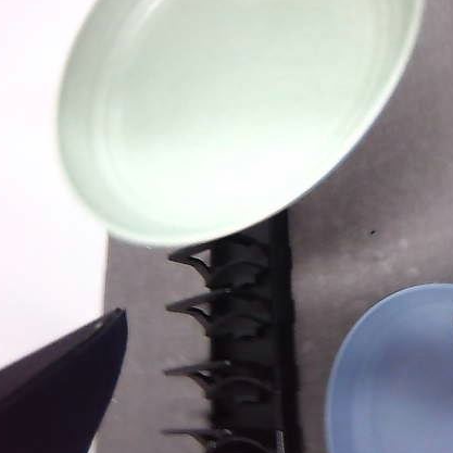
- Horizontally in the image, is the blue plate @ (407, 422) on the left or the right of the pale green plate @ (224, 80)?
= right
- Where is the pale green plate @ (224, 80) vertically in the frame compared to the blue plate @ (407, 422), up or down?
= up
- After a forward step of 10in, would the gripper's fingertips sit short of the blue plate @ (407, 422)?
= Nope
